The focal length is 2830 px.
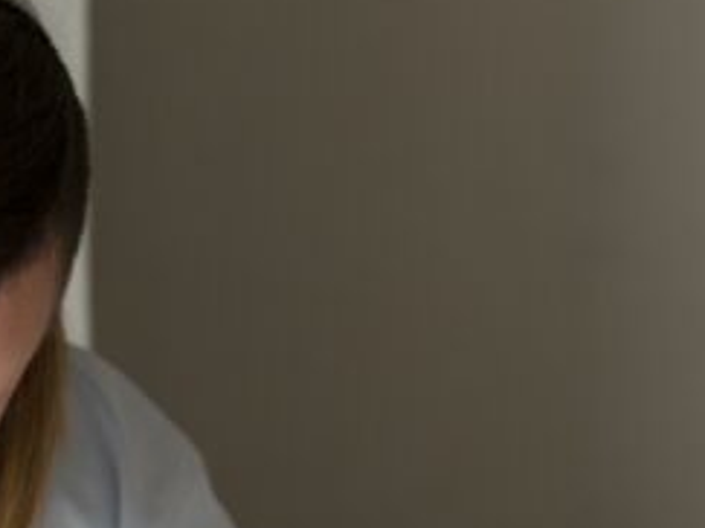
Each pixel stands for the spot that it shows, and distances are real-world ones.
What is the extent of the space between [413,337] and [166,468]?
1.24 m

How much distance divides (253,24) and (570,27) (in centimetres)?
33

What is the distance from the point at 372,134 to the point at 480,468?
0.36m

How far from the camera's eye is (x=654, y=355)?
294 cm

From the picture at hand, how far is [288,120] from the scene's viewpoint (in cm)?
285

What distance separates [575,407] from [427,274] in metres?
0.21

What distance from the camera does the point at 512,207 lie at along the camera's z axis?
114 inches

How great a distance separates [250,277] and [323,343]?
0.10 metres

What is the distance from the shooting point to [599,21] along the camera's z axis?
2912 mm

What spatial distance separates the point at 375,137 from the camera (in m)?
2.87

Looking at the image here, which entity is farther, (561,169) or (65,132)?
(561,169)

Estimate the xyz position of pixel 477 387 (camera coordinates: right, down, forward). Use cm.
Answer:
(13, 13, 290)

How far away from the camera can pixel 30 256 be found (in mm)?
1395

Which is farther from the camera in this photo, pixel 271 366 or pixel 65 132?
pixel 271 366

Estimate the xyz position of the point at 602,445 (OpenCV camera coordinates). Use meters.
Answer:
(0.25, 0.19, 2.93)

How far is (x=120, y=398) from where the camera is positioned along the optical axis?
1675 millimetres

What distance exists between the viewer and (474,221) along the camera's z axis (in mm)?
2893

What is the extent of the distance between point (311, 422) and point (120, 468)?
1.22 m

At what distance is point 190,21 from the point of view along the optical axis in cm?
282

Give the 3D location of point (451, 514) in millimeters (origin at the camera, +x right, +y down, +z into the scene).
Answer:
(100, 256, 2902)
